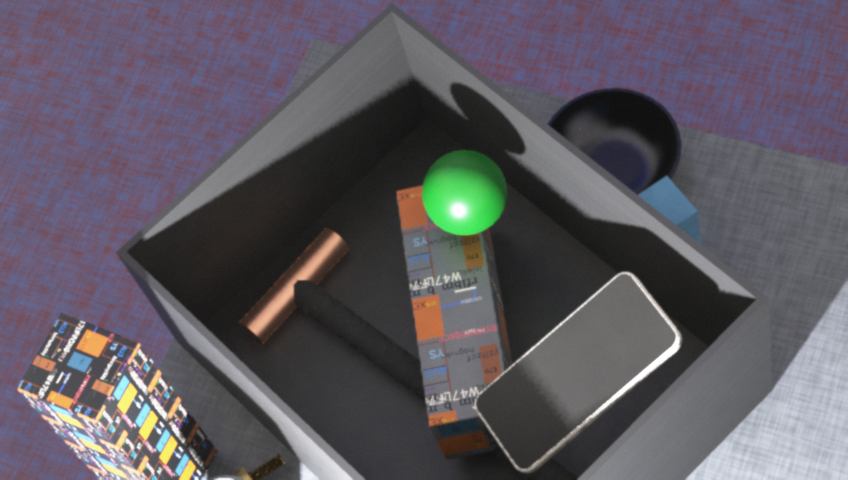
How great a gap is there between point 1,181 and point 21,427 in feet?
1.201

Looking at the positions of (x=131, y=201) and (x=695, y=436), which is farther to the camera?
(x=131, y=201)

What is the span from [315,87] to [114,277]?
1.016 m

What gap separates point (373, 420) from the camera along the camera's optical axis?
157.2 centimetres

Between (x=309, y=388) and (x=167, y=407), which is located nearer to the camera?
(x=167, y=407)

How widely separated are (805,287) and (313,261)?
407mm

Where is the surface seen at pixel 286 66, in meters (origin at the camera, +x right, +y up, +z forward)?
(-0.185, 0.234, 2.596)

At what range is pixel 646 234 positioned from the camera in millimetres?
1466

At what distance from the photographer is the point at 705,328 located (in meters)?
1.522

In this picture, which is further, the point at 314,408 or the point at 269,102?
the point at 269,102

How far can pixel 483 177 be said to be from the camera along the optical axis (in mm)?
1485

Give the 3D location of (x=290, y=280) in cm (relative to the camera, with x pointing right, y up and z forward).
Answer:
(-11.2, -3.4, 161.5)

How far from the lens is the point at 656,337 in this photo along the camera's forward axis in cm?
140.1

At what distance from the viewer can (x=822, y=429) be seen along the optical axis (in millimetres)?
1505

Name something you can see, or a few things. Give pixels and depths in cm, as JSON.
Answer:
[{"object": "hammer", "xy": [348, 326], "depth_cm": 158.7}, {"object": "phone", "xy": [577, 372], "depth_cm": 142.2}]

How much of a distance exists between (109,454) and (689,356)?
466 millimetres

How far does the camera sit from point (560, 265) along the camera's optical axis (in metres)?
1.607

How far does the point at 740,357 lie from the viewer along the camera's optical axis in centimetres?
141.6
